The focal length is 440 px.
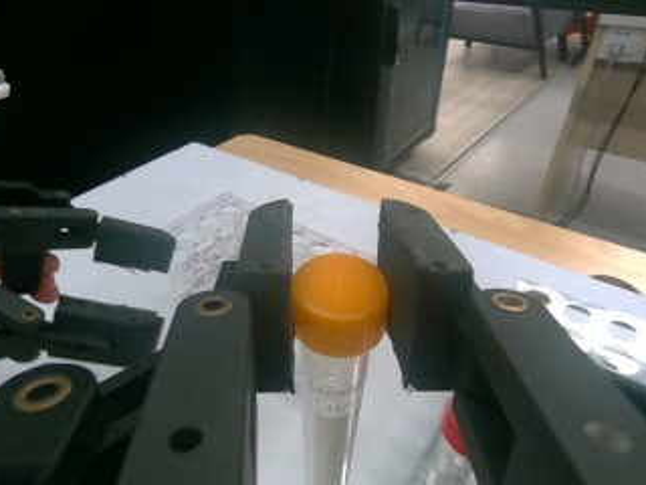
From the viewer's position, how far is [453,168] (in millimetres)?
2078

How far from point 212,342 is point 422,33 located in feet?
6.22

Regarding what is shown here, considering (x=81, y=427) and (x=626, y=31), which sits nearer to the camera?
(x=81, y=427)

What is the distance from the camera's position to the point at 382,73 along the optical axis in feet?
5.02

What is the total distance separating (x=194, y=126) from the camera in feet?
4.47

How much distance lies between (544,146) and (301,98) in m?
1.43

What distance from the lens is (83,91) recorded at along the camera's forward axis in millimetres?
1018

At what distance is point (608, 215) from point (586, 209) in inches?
3.03

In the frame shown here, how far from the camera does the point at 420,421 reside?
11.65 inches

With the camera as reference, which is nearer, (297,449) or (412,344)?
(412,344)

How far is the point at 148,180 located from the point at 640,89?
1361 mm

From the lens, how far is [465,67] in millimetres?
3425

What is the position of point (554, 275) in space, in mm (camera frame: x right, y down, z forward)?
(211, 30, 409)

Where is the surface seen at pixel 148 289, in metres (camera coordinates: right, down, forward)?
(-0.160, 0.043, 0.395)

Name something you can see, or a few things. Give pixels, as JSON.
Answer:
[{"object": "clear tube", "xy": [332, 403]}]

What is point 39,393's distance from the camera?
0.05 metres

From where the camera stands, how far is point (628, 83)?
1.26m

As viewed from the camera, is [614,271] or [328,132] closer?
[614,271]
